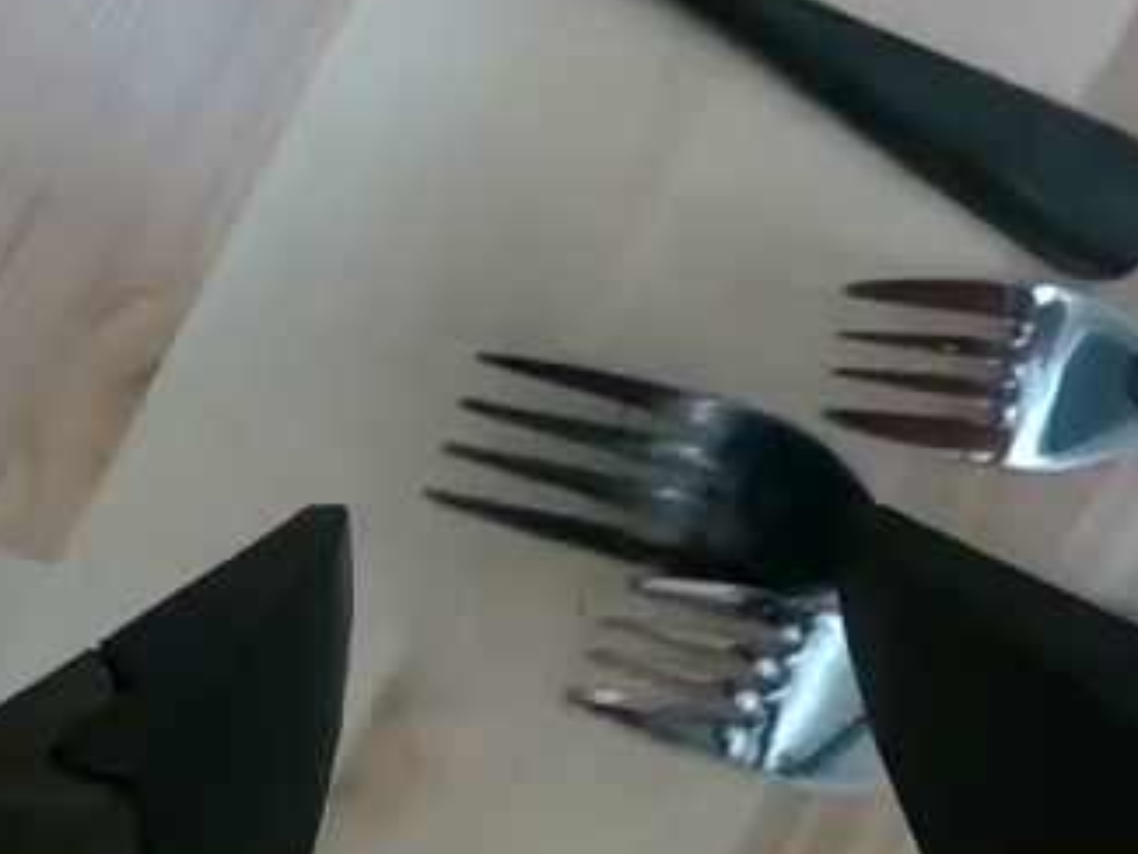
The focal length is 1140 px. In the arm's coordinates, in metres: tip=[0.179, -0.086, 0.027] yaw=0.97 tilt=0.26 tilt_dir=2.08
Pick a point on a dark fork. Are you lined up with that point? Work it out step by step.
Dark fork: pixel (642, 463)
Spot straight below the gripper: (544, 480)
Offset right in the picture ≈ 0.012 m
Offset up in the picture ≈ 0.001 m
Picture right, in the arm's axes = (cos(yaw), sin(yaw)) = (cos(0.97), sin(0.97)) = (0.565, 0.825)
Picture up, in the arm's axes = (-sin(yaw), cos(yaw)) = (-0.825, 0.565)
Move = offset right × picture right + offset up × picture up = 0.012 × (0.565, 0.825) + 0.001 × (-0.825, 0.565) = (0.006, 0.010) m
Target = tip + move = (0.179, -0.086) + (0.006, 0.010) = (0.185, -0.076) m
Distance to move = √(0.006² + 0.010²) = 0.012 m
Lined up (within 0.02 m)? 0.012 < 0.02, so yes
